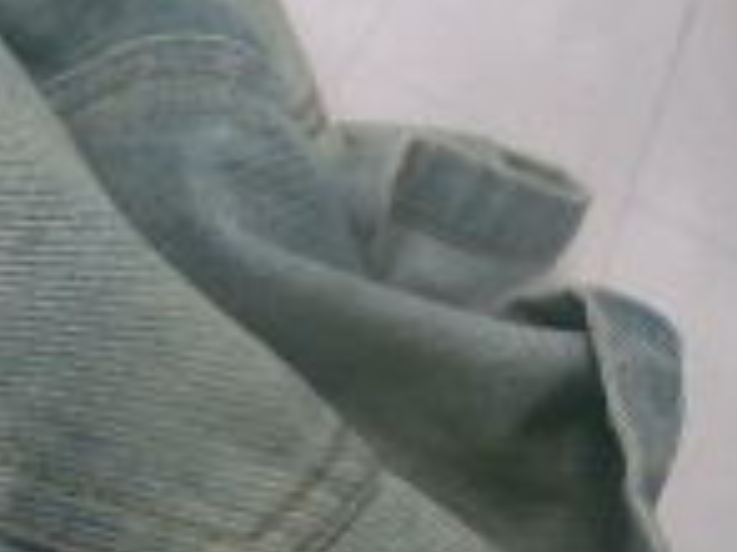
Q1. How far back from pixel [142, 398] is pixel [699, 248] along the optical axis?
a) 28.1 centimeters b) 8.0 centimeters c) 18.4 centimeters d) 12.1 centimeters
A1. c) 18.4 centimeters

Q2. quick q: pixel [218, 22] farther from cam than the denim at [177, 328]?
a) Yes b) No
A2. a) Yes

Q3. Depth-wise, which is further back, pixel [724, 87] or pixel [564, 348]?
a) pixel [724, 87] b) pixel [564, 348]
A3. a) pixel [724, 87]

